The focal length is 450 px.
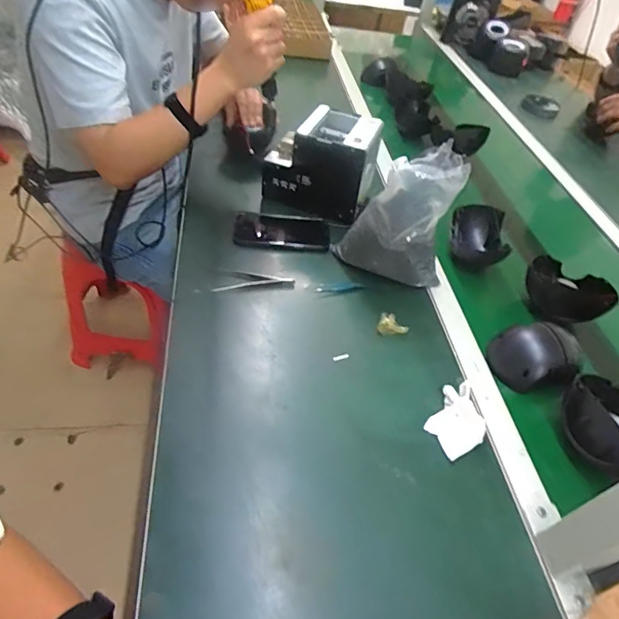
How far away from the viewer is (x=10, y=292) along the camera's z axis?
5.388ft

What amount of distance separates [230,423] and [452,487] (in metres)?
0.262

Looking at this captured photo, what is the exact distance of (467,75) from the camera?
4.919 ft

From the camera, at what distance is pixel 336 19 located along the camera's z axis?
2.114 meters

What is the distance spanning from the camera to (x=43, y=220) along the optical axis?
1.009 metres

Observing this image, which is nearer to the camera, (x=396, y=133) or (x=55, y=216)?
(x=55, y=216)

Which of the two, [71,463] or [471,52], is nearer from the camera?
[71,463]

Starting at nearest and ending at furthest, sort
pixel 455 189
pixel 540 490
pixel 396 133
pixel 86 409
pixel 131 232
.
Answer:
pixel 540 490 < pixel 455 189 < pixel 131 232 < pixel 396 133 < pixel 86 409

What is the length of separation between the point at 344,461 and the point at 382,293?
289 millimetres

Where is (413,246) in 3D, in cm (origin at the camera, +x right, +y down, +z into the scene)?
(14.9, -9.1, 64.6)

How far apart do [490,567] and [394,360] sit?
0.862 feet

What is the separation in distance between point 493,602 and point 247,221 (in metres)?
0.616

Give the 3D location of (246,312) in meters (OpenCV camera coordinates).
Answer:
(-0.089, 0.004, 0.638)

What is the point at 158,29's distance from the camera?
849 mm

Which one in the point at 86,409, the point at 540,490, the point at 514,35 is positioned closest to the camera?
the point at 540,490

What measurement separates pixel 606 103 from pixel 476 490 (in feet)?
3.982

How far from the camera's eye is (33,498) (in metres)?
1.138

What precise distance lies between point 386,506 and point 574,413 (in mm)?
265

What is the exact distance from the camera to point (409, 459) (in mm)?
521

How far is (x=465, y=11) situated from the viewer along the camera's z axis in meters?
1.631

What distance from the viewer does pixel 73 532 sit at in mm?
1142

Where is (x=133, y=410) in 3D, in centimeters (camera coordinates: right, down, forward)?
(-51.9, 29.9, 132.0)

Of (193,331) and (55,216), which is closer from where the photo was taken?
(193,331)
